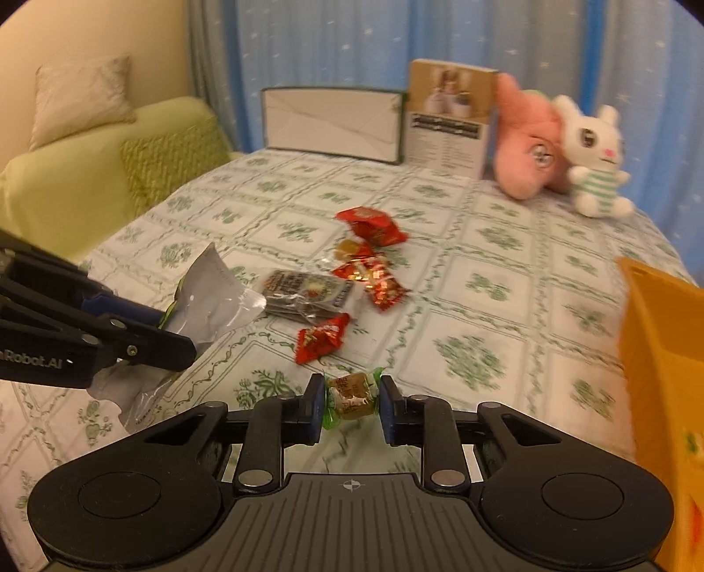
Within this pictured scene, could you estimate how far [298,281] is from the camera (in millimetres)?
247

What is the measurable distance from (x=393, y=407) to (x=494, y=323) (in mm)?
171

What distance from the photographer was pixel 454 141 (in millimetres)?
461

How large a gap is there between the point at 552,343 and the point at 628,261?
101 mm

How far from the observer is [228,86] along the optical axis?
3.629ft

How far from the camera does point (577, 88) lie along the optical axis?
0.430 m

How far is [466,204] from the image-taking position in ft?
1.302

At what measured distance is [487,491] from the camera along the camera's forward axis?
0.051 metres

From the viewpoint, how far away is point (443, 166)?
49.3 cm

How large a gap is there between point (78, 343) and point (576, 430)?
0.260 metres

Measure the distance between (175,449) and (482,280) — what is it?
0.275m

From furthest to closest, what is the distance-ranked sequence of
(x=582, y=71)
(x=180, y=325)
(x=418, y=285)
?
1. (x=582, y=71)
2. (x=418, y=285)
3. (x=180, y=325)

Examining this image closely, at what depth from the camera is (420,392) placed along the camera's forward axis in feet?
0.648

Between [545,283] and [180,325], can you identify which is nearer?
[180,325]

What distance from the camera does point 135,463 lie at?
0.053m

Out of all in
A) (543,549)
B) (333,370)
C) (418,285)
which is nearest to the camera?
(543,549)

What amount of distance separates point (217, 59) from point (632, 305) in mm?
1550

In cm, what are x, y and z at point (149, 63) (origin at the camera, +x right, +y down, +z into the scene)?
(-91.6, -110.0, 98.5)

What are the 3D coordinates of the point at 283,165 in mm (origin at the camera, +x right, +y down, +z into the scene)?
(-112, -232, 508)

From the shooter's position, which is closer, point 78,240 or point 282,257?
point 282,257

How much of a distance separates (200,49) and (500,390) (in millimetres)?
1655

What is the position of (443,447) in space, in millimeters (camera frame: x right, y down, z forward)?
(21, 33, 68)

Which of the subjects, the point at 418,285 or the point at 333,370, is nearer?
the point at 333,370
